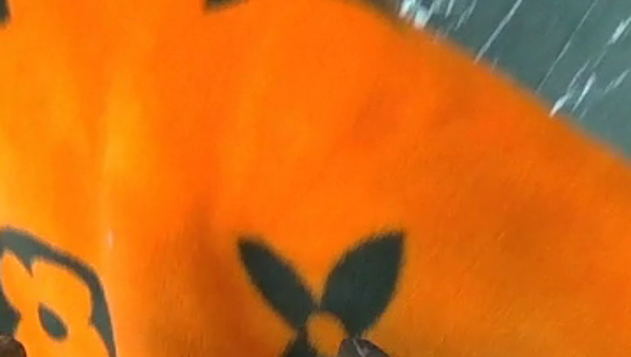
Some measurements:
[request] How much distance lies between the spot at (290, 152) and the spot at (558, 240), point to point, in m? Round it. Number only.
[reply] 0.06
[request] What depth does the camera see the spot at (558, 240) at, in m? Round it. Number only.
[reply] 0.17
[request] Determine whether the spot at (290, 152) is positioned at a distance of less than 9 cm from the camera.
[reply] No.
